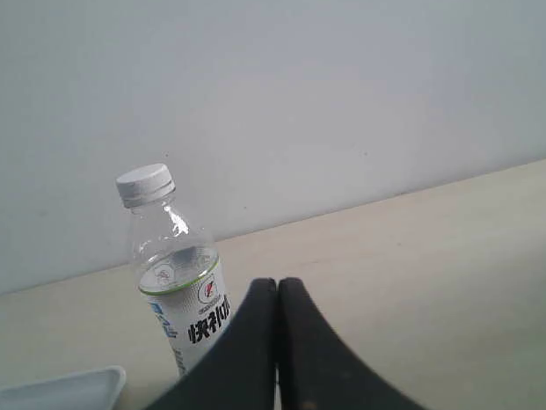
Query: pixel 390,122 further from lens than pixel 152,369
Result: yes
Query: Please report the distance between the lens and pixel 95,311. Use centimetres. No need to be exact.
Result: approximately 62 centimeters
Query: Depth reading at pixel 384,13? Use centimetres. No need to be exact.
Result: approximately 59 centimeters
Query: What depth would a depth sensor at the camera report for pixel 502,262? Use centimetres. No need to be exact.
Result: approximately 47 centimeters
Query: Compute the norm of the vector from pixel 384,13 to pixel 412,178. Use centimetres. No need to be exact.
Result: approximately 26 centimeters
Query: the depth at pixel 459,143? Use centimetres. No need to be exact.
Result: approximately 69 centimeters
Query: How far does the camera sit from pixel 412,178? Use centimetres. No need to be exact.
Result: approximately 71 centimeters
